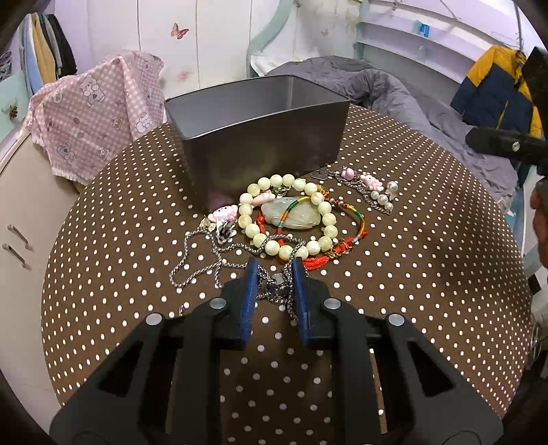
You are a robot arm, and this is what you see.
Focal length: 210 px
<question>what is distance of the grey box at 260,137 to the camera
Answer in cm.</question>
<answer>The z-distance from the camera to the grey box at 260,137 is 13.3 centimetres.</answer>
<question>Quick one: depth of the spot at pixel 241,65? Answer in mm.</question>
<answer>The depth of the spot at pixel 241,65 is 1313 millimetres.</answer>
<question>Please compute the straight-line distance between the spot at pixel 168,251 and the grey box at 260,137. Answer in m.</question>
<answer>A straight line from the spot at pixel 168,251 to the grey box at 260,137 would be 0.101 metres long.</answer>
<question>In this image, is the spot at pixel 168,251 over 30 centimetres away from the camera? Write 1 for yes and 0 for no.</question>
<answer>0</answer>
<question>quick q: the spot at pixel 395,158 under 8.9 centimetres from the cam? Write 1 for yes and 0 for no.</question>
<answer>0</answer>
